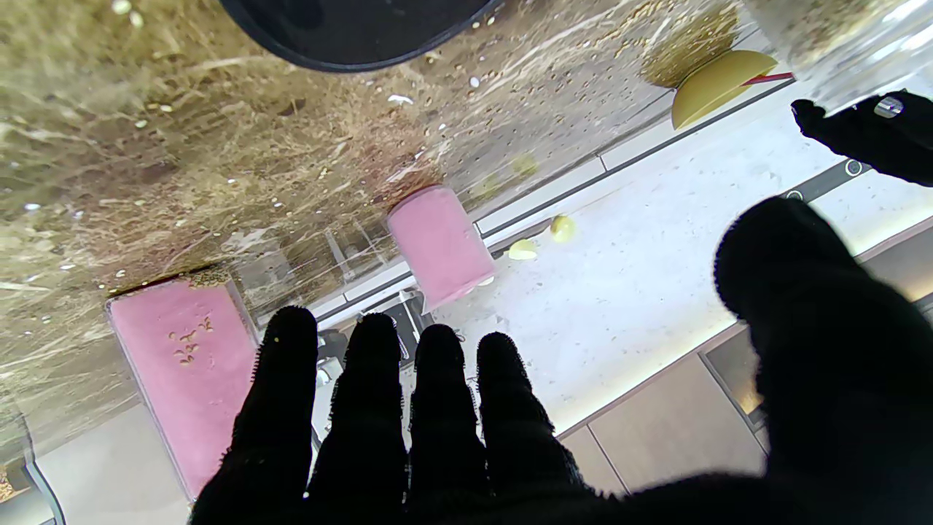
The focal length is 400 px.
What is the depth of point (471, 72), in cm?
17.3
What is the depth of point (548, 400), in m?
0.64
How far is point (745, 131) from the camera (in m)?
0.67
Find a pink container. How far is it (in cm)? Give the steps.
Location: (432, 230)
Endpoints: (405, 259), (473, 228)
Span in the image = sqrt((473 - 405)^2 + (259 - 228)^2) = 75 px
Actual span: about 5.5 cm
Distance = focal length * actual span / span in the image = 400 * 5.5 / 75 = 29.3 cm
